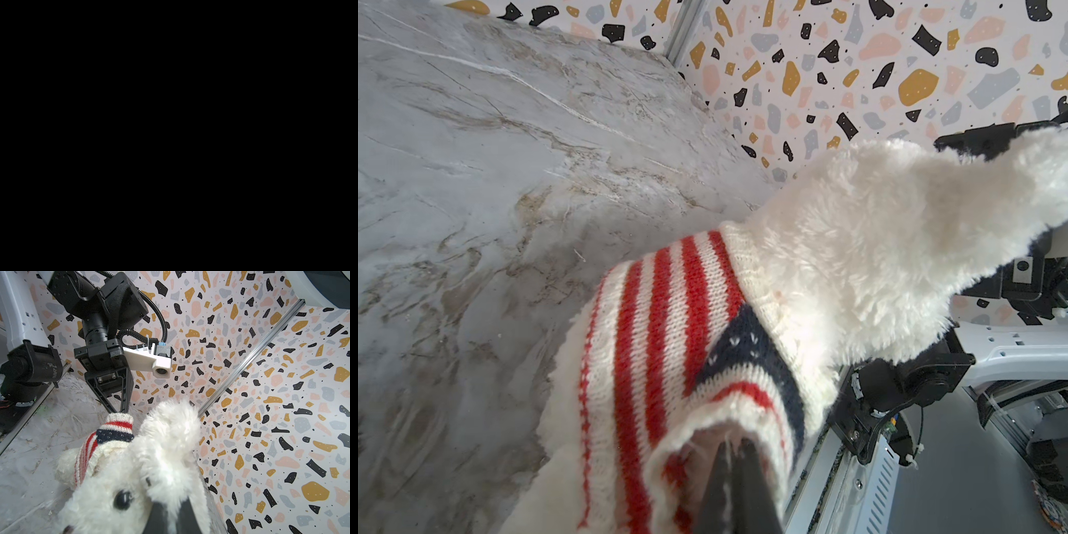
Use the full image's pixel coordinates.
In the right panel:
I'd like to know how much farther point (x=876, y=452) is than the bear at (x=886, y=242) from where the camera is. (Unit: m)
0.320
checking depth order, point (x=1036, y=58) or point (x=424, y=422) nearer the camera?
point (x=424, y=422)
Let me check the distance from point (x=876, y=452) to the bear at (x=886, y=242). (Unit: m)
0.430
